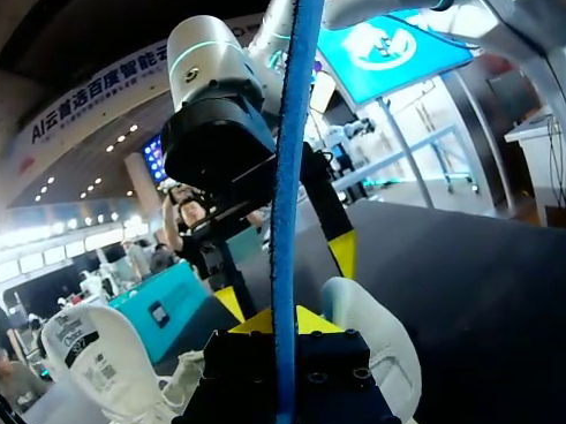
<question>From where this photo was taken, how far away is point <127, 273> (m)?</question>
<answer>4.527 m</answer>
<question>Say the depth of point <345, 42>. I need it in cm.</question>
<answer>126.0 cm</answer>
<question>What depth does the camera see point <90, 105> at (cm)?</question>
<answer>454.0 cm</answer>
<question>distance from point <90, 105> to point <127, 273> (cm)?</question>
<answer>455.3 cm</answer>
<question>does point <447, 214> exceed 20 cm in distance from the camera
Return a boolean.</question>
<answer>true</answer>
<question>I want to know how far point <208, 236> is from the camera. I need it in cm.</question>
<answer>21.2 cm</answer>
